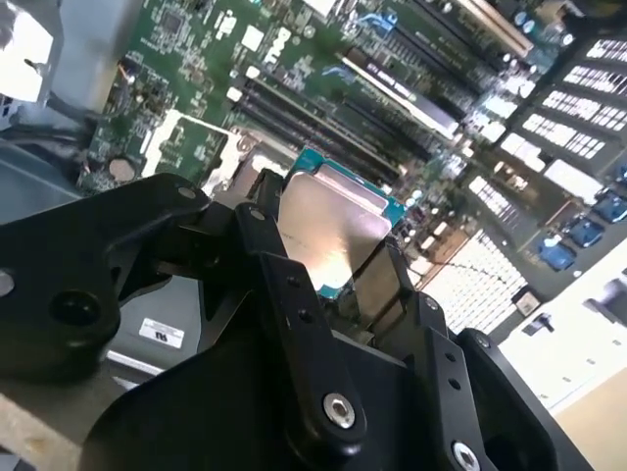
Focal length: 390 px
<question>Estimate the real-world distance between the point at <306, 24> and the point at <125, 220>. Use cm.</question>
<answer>24.9 cm</answer>
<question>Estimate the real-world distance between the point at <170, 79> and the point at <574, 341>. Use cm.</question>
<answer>54.6 cm</answer>
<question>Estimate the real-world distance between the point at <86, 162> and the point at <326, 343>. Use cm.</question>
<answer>32.9 cm</answer>
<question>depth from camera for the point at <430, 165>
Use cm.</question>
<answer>33.7 cm</answer>
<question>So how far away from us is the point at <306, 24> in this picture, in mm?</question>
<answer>280 mm</answer>
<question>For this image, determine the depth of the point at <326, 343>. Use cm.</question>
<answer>7.4 cm</answer>
